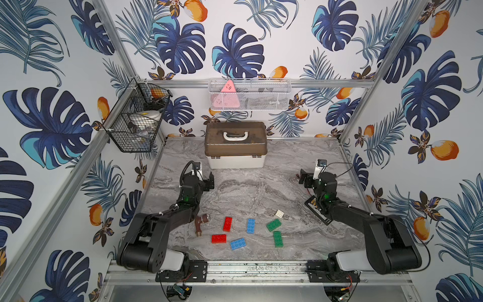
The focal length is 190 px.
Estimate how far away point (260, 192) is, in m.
0.995
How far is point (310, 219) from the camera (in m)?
0.900
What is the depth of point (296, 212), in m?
0.927
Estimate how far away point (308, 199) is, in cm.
96.0
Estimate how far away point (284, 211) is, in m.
0.927
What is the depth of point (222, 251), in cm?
81.3
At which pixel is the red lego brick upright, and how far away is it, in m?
(228, 220), 0.881 m
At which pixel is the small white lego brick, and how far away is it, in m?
(279, 213), 0.903 m
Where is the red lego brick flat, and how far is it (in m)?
(215, 238), 0.832 m
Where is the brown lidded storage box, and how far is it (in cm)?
(236, 147), 95.5 cm
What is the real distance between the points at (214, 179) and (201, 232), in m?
0.292
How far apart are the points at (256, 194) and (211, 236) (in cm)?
30.3
